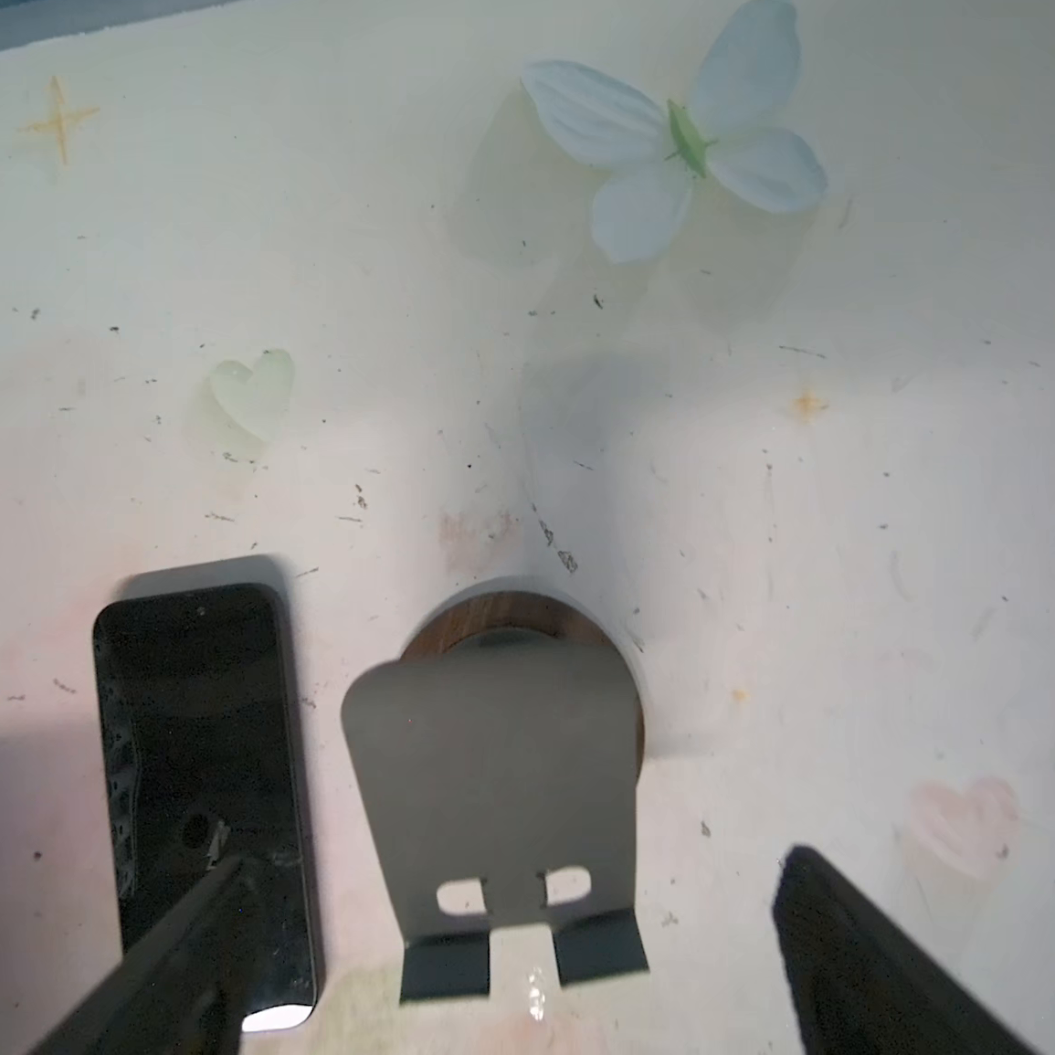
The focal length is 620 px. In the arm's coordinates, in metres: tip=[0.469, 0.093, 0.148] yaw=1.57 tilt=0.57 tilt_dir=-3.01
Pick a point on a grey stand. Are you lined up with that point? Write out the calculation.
Grey stand: at (490, 737)
Going straight down, the gripper lands at: (522, 779)
Gap right in the image ≈ -0.007 m
Gap up in the image ≈ 0.011 m
Image right, in the arm's axes = (cos(yaw), sin(yaw)) = (cos(1.57), sin(1.57)) = (0.001, 1.000)
Image up, in the arm's axes = (-sin(yaw), cos(yaw)) = (-1.000, 0.001)
Move = gap right * image right + gap up * image up = -0.007 * (0.001, 1.000) + 0.011 * (-1.000, 0.001) = (-0.011, -0.007) m
Target = tip + move = (0.469, 0.093) + (-0.011, -0.007) = (0.458, 0.086) m
Distance to move = sqrt((-0.011)^2 + (-0.007)^2) = 0.013 m
Lined up (within 0.02 m)? 0.013 < 0.02, so yes
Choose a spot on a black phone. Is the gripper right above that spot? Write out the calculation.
Black phone: at (193, 657)
Going straight down, the gripper lands at: (522, 779)
Gap right in the image ≈ -0.124 m
Gap up in the image ≈ 0.022 m
Image right, in the arm's axes = (cos(yaw), sin(yaw)) = (cos(1.57), sin(1.57)) = (0.001, 1.000)
Image up, in the arm's axes = (-sin(yaw), cos(yaw)) = (-1.000, 0.001)
Move = gap right * image right + gap up * image up = -0.124 * (0.001, 1.000) + 0.022 * (-1.000, 0.001) = (-0.022, -0.124) m
Target = tip + move = (0.469, 0.093) + (-0.022, -0.124) = (0.447, -0.031) m
Distance to move = sqrt((-0.022)^2 + (-0.124)^2) = 0.126 m
Lined up (within 0.02 m)? 0.126 >= 0.02, so no
